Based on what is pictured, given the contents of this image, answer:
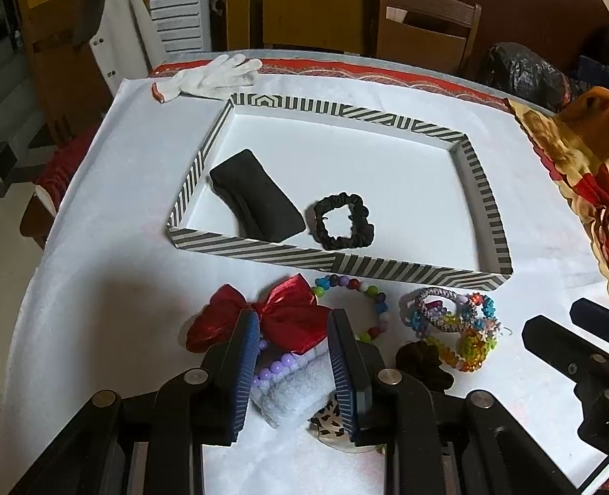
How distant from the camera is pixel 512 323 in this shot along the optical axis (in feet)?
0.86

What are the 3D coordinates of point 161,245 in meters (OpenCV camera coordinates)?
(-0.136, -0.002, 0.273)

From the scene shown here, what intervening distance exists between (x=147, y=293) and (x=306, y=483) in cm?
20.5

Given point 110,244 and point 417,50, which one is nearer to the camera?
point 110,244

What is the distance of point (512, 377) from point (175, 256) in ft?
1.14

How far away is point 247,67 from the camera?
1.527 feet

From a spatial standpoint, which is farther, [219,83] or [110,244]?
[219,83]

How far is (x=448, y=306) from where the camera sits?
267 mm

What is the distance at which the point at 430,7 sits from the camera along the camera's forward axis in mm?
686

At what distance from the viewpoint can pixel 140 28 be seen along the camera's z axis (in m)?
0.65

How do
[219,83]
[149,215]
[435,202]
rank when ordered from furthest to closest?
[219,83], [435,202], [149,215]

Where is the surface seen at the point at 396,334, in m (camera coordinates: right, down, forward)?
(0.080, 0.075, 0.250)

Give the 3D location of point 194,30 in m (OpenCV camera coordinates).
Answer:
(-0.381, -0.756, 0.830)

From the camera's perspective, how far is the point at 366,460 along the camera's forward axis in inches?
7.56

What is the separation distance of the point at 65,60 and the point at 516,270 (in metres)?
1.22

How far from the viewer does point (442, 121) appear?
0.45 metres

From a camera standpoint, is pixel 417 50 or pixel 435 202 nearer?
pixel 435 202

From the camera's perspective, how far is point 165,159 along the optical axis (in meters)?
0.34

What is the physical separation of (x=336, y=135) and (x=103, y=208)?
298 mm

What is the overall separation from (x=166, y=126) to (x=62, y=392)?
35.0 centimetres

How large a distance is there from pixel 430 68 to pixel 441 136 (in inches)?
27.43

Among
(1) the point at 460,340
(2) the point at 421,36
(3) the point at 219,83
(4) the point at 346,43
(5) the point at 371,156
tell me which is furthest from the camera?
(4) the point at 346,43

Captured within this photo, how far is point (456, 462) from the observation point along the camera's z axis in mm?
58
